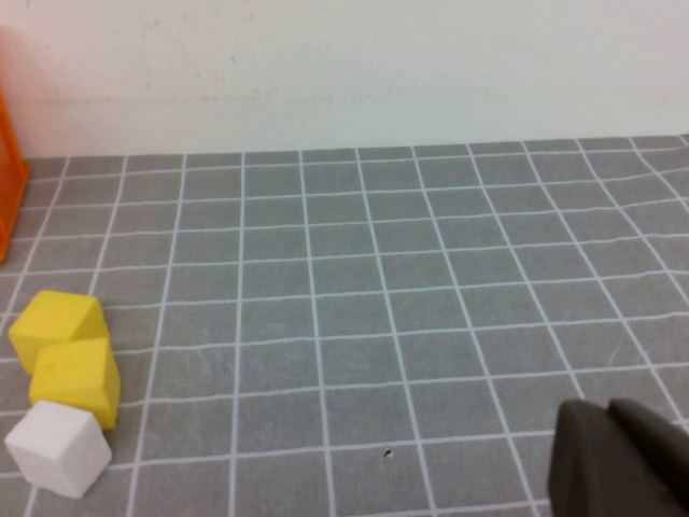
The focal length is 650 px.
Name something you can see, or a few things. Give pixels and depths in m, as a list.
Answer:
- yellow cubes (65, 349): 0.354 m

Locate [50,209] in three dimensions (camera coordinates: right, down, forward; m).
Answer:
(-0.229, -0.049, 0.515)

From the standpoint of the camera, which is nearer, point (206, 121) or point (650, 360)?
point (650, 360)

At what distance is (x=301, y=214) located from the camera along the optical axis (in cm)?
51.6

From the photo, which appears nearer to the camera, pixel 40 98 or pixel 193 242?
pixel 193 242

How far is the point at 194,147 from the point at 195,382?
26.4cm

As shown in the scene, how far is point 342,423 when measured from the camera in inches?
14.43

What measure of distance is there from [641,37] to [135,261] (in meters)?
0.454

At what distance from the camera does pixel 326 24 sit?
0.521 m

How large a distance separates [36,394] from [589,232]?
0.403 metres

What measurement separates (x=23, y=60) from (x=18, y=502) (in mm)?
349

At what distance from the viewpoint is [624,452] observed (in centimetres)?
9.4

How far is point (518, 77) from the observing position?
1.867 feet

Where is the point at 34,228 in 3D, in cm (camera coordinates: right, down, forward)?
(-23.2, -3.3, 49.6)

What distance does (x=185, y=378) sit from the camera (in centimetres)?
38.7

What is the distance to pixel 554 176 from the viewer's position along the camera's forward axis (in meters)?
0.572

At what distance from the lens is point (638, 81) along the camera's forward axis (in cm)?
58.7

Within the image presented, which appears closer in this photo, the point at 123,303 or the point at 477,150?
the point at 123,303
